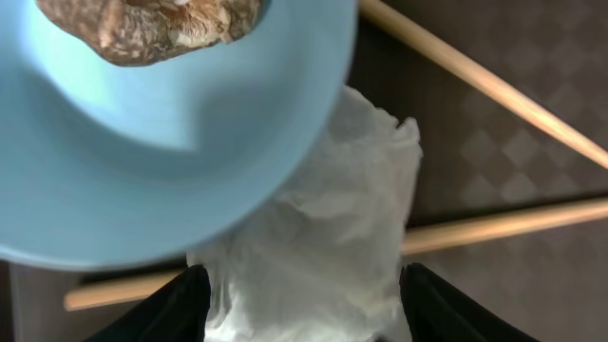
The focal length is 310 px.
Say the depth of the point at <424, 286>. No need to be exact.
8 cm
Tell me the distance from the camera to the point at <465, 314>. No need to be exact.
6 cm
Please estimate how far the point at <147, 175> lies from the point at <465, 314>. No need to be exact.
10 cm
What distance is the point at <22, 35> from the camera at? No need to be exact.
10 cm
